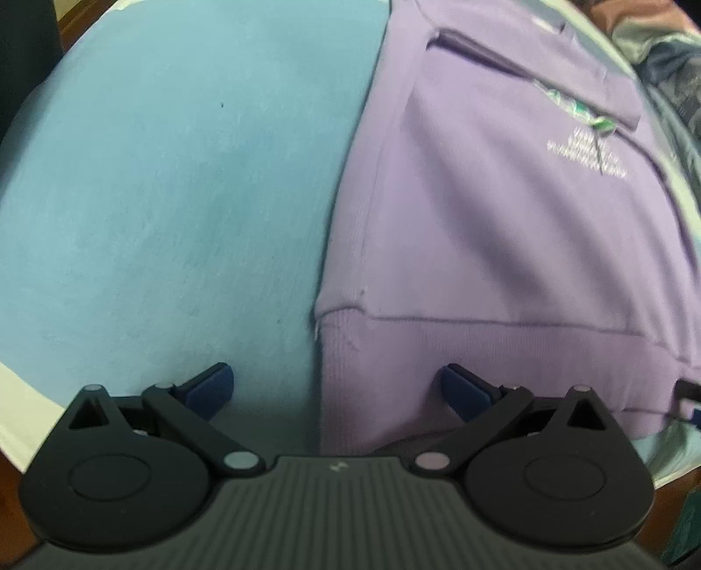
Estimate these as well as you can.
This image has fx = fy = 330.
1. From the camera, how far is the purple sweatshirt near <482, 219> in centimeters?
18.0 centimeters.
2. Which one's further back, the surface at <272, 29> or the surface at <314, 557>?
The surface at <272, 29>.
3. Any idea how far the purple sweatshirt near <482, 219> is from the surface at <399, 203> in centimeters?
5.2 centimeters.
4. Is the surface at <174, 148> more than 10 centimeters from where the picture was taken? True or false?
True.
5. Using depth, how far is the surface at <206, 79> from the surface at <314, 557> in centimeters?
26.9 centimeters.
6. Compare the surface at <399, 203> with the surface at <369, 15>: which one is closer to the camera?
The surface at <399, 203>.
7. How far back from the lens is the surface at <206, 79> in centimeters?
19.0 centimeters.
